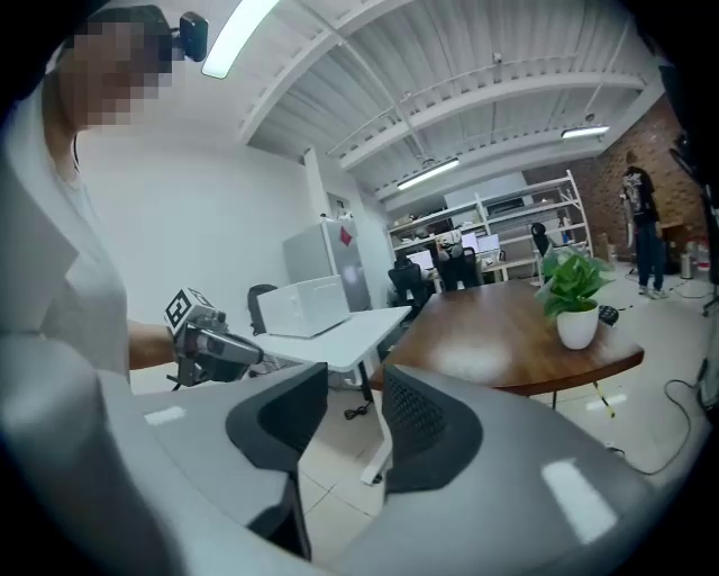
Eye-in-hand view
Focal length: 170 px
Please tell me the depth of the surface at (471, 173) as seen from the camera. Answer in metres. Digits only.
2.78
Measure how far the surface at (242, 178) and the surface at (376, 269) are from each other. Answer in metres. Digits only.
2.26
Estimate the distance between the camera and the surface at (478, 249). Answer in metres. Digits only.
2.28
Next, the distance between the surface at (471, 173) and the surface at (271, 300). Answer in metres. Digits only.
4.19
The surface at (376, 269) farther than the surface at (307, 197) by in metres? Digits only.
0.80
